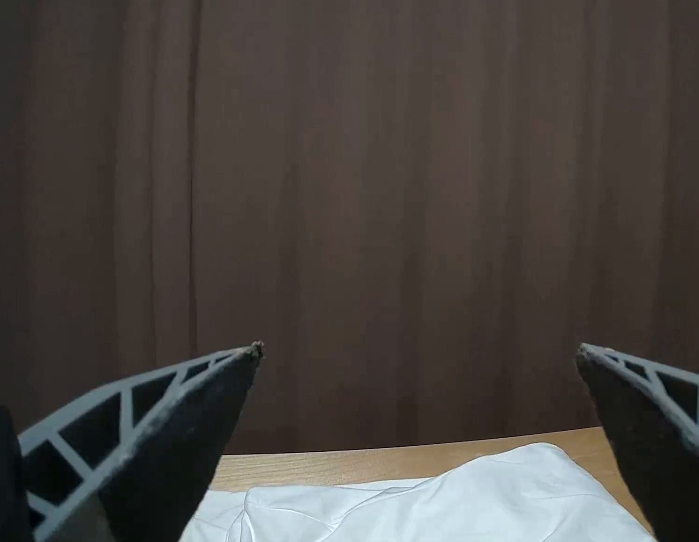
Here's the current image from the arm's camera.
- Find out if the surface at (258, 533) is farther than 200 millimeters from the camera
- Yep.
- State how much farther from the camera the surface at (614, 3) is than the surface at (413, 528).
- About 518 millimeters further away.
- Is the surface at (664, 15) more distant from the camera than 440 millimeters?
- Yep.
